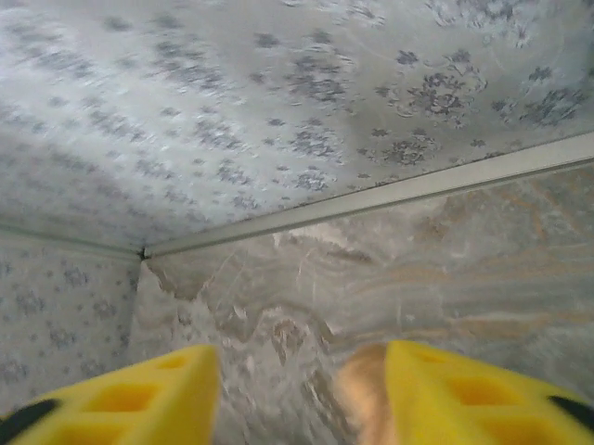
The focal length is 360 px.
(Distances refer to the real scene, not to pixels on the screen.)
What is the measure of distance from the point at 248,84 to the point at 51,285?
0.648 meters

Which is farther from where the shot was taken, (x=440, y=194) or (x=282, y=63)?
(x=440, y=194)

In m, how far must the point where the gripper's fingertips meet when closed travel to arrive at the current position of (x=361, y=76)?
0.200

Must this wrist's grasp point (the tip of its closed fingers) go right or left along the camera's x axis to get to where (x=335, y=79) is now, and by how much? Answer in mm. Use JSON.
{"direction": "right", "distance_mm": 24}

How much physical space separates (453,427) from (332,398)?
1.106 ft

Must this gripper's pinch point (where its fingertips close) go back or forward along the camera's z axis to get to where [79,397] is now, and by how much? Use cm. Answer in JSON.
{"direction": "back", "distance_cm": 2.8}

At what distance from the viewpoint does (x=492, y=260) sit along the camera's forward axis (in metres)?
0.293

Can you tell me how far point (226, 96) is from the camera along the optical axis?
266mm

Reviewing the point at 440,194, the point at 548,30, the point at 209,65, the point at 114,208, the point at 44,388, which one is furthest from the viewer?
the point at 44,388

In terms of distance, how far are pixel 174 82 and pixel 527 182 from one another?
28.2 cm

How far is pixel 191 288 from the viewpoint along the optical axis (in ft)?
1.927

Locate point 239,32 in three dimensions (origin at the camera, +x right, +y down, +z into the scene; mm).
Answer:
(-34, -110, 208)

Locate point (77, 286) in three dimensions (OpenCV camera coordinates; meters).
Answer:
(-0.438, 0.127, 0.712)

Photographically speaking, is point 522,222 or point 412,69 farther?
point 522,222

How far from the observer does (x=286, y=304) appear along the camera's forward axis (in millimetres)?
437

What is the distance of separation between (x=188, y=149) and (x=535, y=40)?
11.08 inches

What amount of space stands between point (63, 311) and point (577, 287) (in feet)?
2.592

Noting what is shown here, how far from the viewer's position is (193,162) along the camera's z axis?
37.3 cm

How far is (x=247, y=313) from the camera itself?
48.0cm

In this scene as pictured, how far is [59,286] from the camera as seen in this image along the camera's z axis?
691 mm

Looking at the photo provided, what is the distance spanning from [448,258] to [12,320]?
2.367ft

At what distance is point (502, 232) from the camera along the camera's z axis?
292mm

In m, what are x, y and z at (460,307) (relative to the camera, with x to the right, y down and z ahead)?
(0.135, 0.070, 0.300)

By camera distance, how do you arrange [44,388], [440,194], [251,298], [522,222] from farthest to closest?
1. [44,388]
2. [251,298]
3. [440,194]
4. [522,222]

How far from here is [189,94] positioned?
0.265 metres

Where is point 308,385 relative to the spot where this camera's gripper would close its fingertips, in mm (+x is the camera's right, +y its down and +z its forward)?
(10, 138, 292)

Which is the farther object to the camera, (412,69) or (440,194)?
(440,194)
